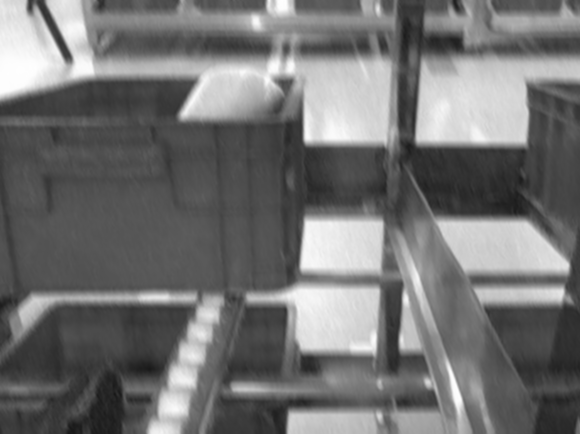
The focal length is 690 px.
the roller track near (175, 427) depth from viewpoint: 0.444 m
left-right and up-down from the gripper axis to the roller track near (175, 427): 0.122 m to the left; 0.265 m down
